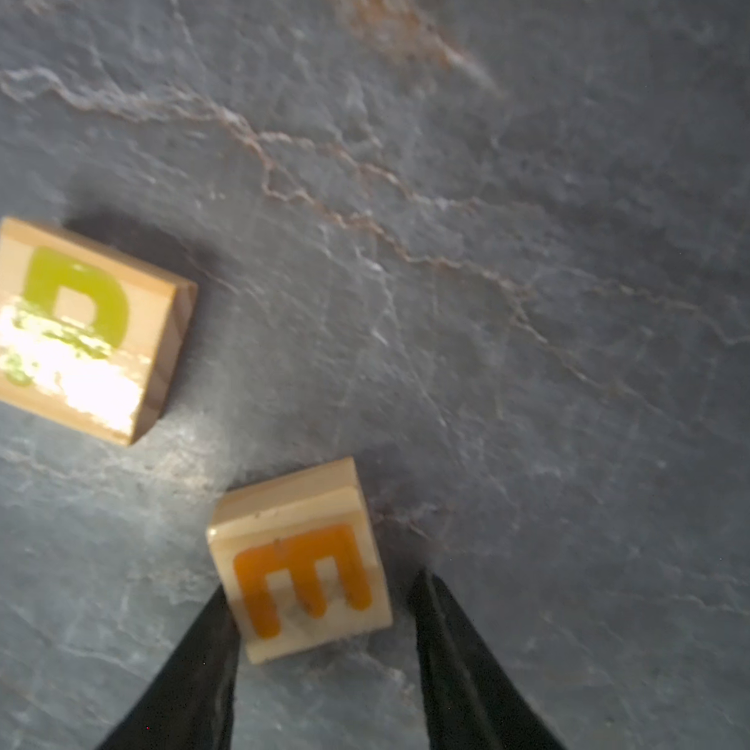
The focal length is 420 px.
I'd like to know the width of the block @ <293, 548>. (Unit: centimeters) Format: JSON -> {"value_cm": 3}
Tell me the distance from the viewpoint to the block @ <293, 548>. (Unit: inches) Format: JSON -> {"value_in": 3}
